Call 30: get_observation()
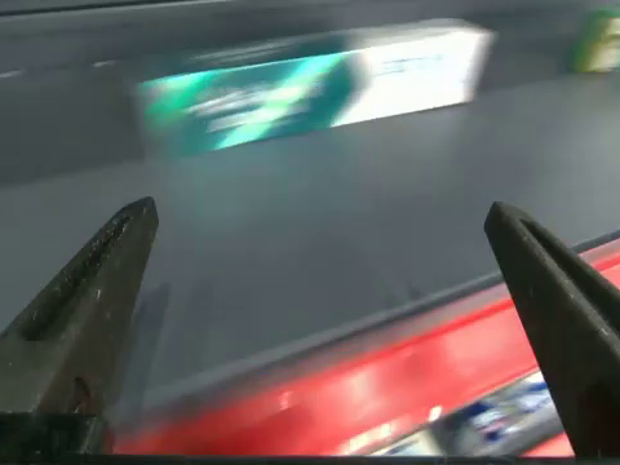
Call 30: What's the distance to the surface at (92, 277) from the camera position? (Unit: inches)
About 3.5 inches
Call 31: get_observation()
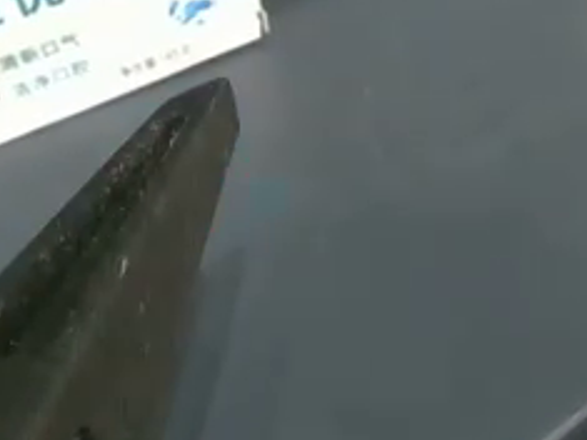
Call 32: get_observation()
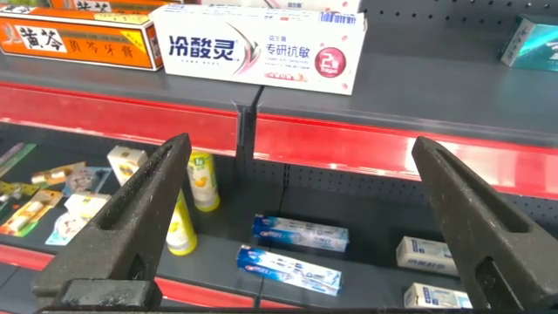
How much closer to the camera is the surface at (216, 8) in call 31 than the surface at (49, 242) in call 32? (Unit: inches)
15.0 inches
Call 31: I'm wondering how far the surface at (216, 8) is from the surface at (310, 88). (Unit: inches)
About 1.4 inches
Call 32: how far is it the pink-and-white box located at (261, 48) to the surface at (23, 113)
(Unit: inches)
About 10.2 inches
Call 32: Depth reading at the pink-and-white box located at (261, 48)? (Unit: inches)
About 10.6 inches
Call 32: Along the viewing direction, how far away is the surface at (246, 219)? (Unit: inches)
About 27.0 inches
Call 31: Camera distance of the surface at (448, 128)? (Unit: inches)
About 8.9 inches
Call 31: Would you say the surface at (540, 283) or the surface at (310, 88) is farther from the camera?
The surface at (310, 88)
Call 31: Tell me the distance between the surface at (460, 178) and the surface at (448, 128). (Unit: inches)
About 0.7 inches
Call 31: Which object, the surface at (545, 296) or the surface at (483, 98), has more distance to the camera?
The surface at (483, 98)
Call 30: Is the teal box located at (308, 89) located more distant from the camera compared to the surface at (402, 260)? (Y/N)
Y
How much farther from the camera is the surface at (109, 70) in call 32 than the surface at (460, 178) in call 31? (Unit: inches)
3.7 inches
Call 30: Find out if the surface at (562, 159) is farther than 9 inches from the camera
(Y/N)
Y
